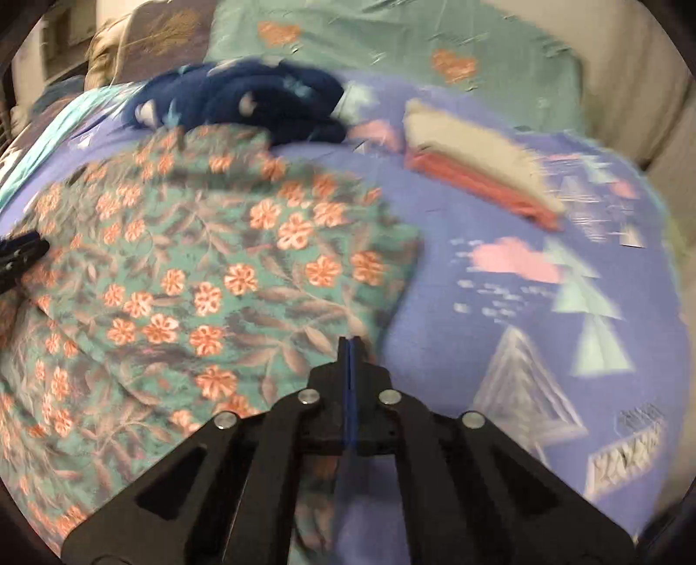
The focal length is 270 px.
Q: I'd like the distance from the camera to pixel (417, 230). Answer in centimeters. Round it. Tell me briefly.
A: The depth of pixel (417, 230) is 18cm.
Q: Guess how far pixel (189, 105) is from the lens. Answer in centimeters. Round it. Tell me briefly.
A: The photo places pixel (189, 105) at a depth of 23cm.
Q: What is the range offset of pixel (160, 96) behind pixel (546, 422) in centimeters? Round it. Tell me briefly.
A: Depth-wise, pixel (160, 96) exceeds pixel (546, 422) by 14cm.
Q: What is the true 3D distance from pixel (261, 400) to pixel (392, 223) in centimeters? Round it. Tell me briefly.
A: As the crow flies, pixel (261, 400) to pixel (392, 223) is 14cm.
